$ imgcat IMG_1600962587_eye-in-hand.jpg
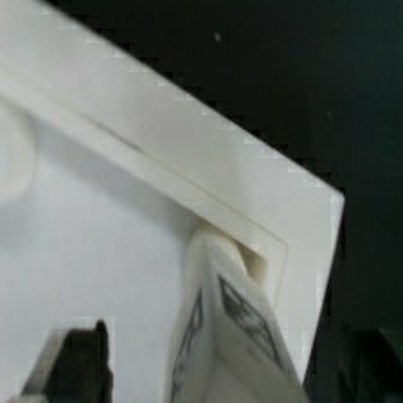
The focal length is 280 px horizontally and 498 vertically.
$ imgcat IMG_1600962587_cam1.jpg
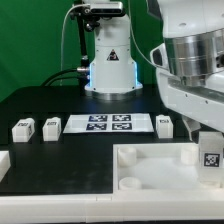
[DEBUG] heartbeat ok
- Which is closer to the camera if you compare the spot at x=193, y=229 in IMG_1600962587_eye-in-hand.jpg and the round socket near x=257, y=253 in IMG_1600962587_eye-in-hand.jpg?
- the round socket near x=257, y=253 in IMG_1600962587_eye-in-hand.jpg
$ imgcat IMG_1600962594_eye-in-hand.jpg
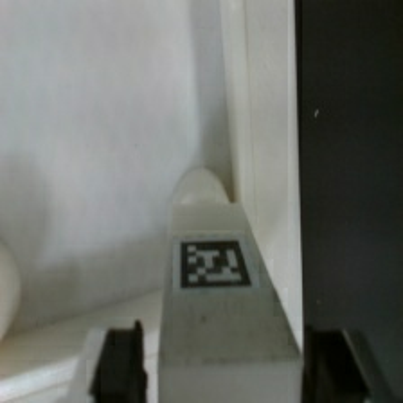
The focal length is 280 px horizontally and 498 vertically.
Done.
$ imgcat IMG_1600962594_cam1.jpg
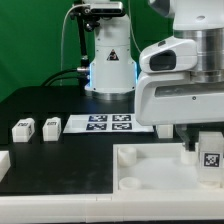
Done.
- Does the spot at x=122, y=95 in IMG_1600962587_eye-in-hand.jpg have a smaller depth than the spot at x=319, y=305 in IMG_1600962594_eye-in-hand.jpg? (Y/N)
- Y
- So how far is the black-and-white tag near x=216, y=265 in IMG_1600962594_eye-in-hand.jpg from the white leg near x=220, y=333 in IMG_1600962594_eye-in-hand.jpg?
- 0.022 m
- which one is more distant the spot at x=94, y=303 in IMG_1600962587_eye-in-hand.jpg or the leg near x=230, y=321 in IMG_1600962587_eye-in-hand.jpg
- the spot at x=94, y=303 in IMG_1600962587_eye-in-hand.jpg
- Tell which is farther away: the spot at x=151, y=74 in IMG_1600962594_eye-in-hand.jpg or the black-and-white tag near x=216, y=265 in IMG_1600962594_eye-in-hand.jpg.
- the spot at x=151, y=74 in IMG_1600962594_eye-in-hand.jpg
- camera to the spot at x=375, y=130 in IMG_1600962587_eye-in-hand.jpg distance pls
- 0.157 m
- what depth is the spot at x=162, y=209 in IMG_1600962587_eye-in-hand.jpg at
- 0.152 m
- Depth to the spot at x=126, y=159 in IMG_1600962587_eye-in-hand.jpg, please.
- 0.124 m
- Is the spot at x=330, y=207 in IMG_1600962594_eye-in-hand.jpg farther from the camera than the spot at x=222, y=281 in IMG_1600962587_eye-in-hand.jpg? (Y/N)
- Y
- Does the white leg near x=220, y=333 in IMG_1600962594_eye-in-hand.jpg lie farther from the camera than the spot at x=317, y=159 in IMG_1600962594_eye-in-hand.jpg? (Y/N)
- N
